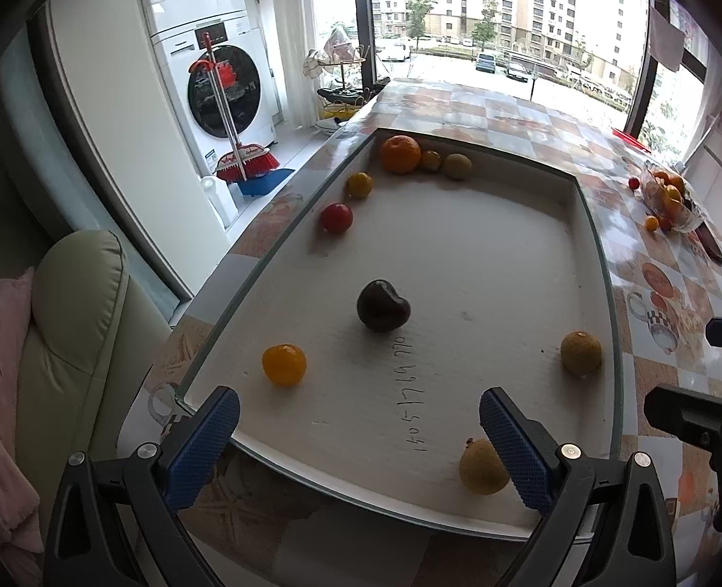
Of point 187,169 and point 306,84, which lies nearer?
point 187,169

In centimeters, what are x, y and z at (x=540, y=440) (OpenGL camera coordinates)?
(5.4, -4.3, -6.7)

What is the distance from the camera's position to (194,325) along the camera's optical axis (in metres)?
0.18

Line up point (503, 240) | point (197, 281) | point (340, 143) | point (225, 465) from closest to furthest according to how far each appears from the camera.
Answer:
point (225, 465)
point (503, 240)
point (340, 143)
point (197, 281)

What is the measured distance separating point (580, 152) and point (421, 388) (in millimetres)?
448

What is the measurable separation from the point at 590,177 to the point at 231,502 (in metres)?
0.48

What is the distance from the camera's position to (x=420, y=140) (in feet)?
0.83

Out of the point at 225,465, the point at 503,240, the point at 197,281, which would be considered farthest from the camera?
the point at 197,281

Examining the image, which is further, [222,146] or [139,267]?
[222,146]

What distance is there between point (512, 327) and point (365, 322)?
90mm

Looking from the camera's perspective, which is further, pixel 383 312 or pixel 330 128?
pixel 330 128

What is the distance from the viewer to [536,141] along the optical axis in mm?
327

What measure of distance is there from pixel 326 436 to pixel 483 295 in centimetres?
12.5

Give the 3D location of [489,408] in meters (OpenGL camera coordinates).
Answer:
(0.049, -0.044, -0.098)

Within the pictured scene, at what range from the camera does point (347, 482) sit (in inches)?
4.59

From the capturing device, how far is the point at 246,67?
1058mm

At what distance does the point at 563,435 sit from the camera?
0.383ft

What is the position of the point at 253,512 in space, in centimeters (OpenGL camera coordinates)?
(-5.4, -10.8, -10.7)

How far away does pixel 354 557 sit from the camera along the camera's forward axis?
3.70 inches

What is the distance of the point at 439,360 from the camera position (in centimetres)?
15.0

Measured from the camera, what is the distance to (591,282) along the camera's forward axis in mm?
158

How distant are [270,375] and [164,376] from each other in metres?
0.09

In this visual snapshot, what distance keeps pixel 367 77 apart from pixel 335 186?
177.0cm
